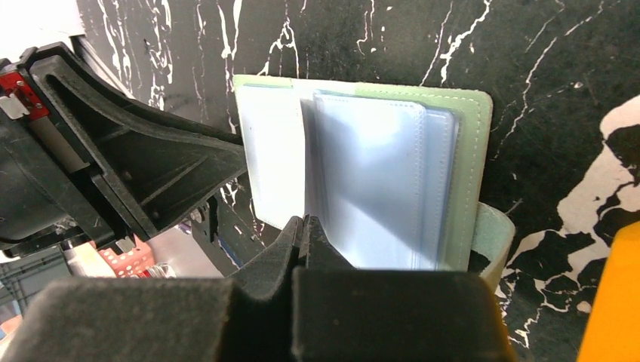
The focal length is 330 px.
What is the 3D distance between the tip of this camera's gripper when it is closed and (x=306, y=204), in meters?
0.033

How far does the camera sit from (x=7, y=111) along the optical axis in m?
0.131

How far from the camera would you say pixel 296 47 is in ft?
0.556

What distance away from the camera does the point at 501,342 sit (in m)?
0.029

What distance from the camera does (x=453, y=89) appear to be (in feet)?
0.387

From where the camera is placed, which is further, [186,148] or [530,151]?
[186,148]

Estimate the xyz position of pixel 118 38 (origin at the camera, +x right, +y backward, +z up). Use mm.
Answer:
(-227, -364, 165)

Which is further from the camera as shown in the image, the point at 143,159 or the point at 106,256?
the point at 106,256

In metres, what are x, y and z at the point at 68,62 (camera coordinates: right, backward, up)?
(-0.131, -0.168, 0.064)

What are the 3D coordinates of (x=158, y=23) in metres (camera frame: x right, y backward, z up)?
(-0.138, -0.276, 0.138)

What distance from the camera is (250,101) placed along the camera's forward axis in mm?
197

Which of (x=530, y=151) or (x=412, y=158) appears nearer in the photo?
(x=530, y=151)

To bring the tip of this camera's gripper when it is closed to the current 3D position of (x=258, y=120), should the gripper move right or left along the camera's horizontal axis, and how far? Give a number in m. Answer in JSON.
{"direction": "left", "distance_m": 0.030}

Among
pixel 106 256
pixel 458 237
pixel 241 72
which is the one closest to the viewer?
pixel 458 237

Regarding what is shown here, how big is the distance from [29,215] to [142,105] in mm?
83

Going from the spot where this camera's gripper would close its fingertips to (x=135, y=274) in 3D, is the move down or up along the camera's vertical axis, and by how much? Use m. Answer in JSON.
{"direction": "down", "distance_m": 0.158}

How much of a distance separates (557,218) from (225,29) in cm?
20.5

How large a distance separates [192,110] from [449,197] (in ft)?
0.782

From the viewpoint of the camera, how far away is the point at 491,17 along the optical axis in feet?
0.336

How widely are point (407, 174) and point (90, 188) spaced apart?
0.160 meters

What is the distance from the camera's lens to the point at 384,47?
5.23 inches

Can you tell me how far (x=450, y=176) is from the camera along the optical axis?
0.130 meters

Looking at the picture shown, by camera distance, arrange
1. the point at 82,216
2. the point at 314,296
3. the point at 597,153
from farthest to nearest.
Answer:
the point at 82,216
the point at 597,153
the point at 314,296

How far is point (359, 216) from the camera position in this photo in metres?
0.170

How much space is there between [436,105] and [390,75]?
0.078 feet

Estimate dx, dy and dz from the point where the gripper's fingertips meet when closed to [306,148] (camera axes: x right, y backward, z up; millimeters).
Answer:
(0, -26, 37)

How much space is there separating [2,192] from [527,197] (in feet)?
0.720
